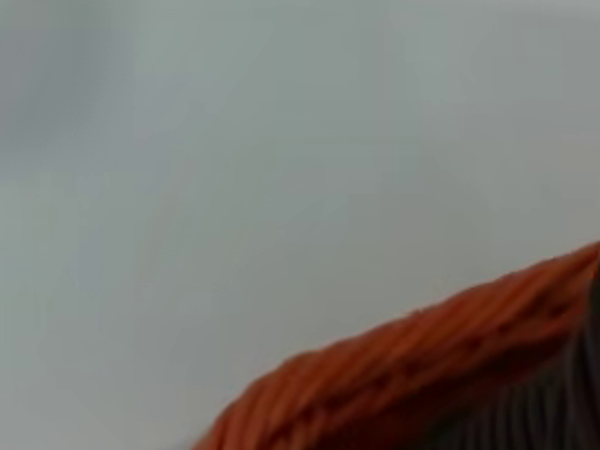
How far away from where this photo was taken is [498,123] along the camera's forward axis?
36.0cm

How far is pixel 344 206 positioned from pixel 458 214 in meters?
0.03

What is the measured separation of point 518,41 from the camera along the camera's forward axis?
365 millimetres

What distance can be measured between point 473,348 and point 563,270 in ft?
0.10

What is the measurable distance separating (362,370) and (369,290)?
10.4cm

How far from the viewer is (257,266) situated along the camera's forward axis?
0.32 m

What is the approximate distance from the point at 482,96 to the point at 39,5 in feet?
0.40

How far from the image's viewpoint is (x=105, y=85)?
0.31m

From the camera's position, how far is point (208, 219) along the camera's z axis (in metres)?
0.32

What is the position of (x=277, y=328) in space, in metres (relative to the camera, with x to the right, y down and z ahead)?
(-0.005, 0.025, 0.325)

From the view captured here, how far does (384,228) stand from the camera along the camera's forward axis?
1.120 ft

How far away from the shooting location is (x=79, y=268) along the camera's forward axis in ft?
0.99

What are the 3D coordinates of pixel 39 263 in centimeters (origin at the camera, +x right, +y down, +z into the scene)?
(-5.8, 0.9, 29.8)

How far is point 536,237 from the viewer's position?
36.4 cm

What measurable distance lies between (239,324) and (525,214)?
9.0cm

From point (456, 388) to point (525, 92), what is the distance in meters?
0.13

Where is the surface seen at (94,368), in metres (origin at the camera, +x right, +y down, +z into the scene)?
(-0.046, 0.032, 0.303)

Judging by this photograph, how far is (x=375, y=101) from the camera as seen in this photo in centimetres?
34.2
